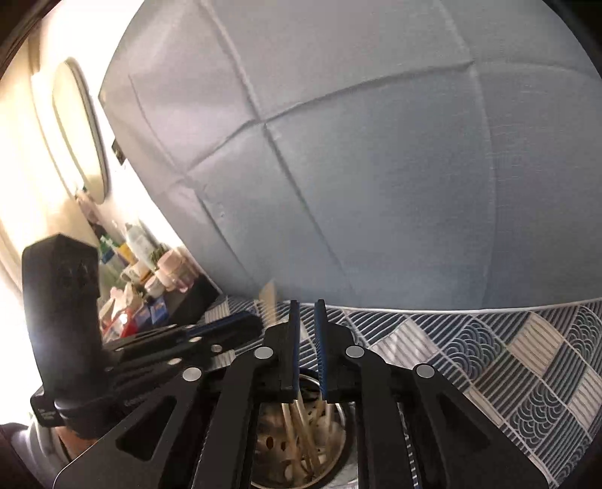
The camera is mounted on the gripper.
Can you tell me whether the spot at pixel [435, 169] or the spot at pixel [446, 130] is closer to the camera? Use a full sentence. Weighing the spot at pixel [435, 169] against the spot at pixel [446, 130] for camera distance, the nearer is the spot at pixel [446, 130].
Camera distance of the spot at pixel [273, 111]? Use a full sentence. In this image, the depth of the spot at pixel [273, 111] is roughly 0.196 meters.
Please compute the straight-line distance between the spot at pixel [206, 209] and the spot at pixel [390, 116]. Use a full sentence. Between the spot at pixel [206, 209] and the spot at pixel [390, 116], the distance is 0.311 meters.
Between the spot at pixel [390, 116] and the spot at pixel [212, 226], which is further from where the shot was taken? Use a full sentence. Checking the spot at pixel [212, 226] against the spot at pixel [390, 116], the farther from the camera turns out to be the spot at pixel [212, 226].
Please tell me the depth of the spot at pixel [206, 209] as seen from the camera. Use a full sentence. From the lens, the spot at pixel [206, 209] is about 0.360 meters away.
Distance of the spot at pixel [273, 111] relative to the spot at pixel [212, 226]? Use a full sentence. Going straight from the spot at pixel [212, 226] to the spot at pixel [273, 111] covers 0.249 meters.
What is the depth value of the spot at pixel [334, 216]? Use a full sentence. The camera sees the spot at pixel [334, 216] at a depth of 0.257 meters.
